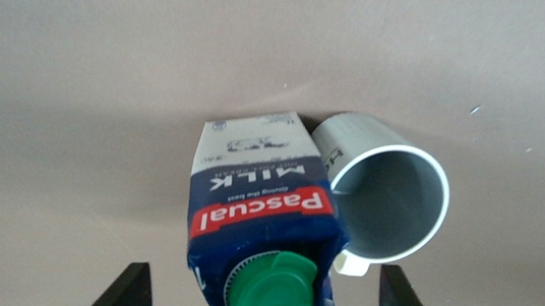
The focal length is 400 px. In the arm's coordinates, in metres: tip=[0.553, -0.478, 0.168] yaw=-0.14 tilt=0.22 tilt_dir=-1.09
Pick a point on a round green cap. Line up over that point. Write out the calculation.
Round green cap: pixel (269, 303)
Going straight down, the gripper lands at: (265, 288)
Error right in the image ≈ 0.000 m
Error up in the image ≈ 0.004 m
Image right, in the arm's axes = (cos(yaw), sin(yaw)) = (cos(-0.14), sin(-0.14)) = (0.990, -0.140)
Image up, in the arm's axes = (-sin(yaw), cos(yaw)) = (0.140, 0.990)
Move = error right × image right + error up × image up = 0.000 × (0.990, -0.140) + 0.004 × (0.140, 0.990) = (0.001, 0.004) m
Target = tip + move = (0.553, -0.478) + (0.001, 0.004) = (0.554, -0.474) m
Length of the move = √(0.001² + 0.004²) = 0.004 m
Lined up before the move (within 0.02 m)? 0.004 < 0.02, so yes
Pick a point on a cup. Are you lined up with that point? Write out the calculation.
Cup: pixel (389, 186)
Going straight down, the gripper lands at: (265, 288)
Error right in the image ≈ 0.107 m
Error up in the image ≈ -0.016 m, after correcting for the viewing angle (in raw pixels, the point is above the landing spot)
Image right, in the arm's axes = (cos(yaw), sin(yaw)) = (cos(-0.14), sin(-0.14)) = (0.990, -0.140)
Image up, in the arm's axes = (-sin(yaw), cos(yaw)) = (0.140, 0.990)
Move = error right × image right + error up × image up = 0.107 × (0.990, -0.140) + (-0.016) × (0.140, 0.990) = (0.104, -0.031) m
Target = tip + move = (0.553, -0.478) + (0.104, -0.031) = (0.657, -0.509) m
Length of the move = √(0.104² + (-0.031)²) = 0.109 m
Lined up (within 0.02 m)? 0.109 ≥ 0.02, so no
